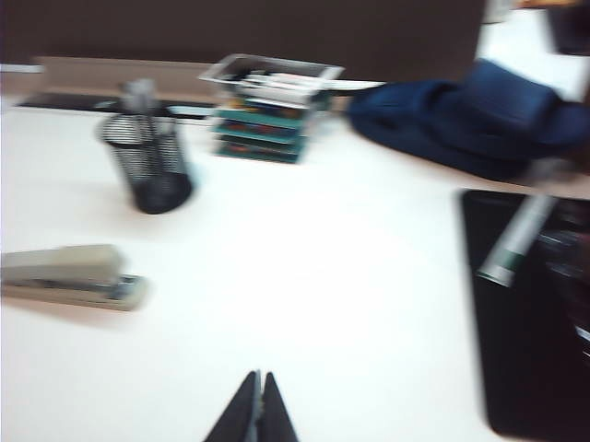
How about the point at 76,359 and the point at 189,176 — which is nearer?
the point at 76,359

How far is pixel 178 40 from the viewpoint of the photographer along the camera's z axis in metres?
0.739

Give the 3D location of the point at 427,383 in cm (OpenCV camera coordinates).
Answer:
(10.1, 13.0, 33.4)

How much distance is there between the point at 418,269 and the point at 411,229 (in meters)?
0.058

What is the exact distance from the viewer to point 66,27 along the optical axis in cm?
77.4

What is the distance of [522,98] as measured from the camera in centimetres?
48.0

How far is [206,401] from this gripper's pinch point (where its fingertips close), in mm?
268

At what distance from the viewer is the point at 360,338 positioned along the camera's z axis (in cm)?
36.7

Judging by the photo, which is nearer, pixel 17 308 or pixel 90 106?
pixel 17 308

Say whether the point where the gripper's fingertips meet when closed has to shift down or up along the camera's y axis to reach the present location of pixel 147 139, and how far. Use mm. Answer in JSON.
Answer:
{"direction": "up", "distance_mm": 123}

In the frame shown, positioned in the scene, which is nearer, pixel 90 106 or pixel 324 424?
pixel 324 424

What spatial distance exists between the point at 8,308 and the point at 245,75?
42.0 centimetres

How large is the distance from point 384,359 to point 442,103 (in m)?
0.341

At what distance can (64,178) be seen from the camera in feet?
1.884

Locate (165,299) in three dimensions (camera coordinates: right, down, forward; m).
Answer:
(-0.132, 0.078, 0.411)

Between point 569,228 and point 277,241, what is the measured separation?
1.015 ft

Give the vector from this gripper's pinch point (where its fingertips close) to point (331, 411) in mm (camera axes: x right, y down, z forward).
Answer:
(33, 110, 226)

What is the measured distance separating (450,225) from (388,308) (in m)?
0.138

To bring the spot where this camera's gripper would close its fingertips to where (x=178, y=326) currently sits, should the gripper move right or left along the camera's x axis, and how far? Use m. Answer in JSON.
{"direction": "left", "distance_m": 0.103}

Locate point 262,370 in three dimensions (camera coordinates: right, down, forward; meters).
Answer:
(-0.032, 0.126, 0.349)

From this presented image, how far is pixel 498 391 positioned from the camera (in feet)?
1.064

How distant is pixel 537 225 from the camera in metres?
0.449

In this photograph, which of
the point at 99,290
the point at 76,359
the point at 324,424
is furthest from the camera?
the point at 99,290

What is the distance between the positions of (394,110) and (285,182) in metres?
0.178

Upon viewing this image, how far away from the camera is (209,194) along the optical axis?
20.94 inches

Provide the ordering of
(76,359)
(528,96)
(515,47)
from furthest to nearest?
(515,47) > (528,96) > (76,359)

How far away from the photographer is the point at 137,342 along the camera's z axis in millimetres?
376
